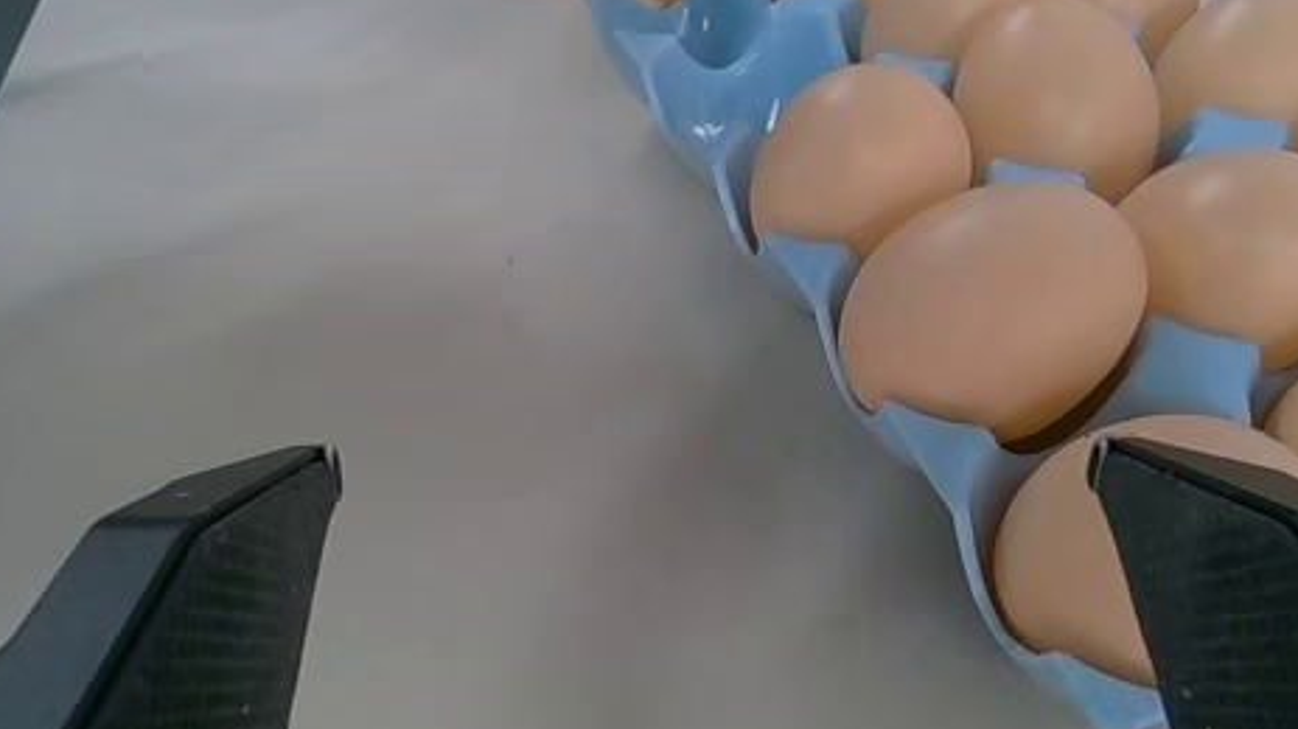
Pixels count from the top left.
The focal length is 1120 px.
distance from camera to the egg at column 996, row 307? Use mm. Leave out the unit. 172
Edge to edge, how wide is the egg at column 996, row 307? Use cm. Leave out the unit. 4
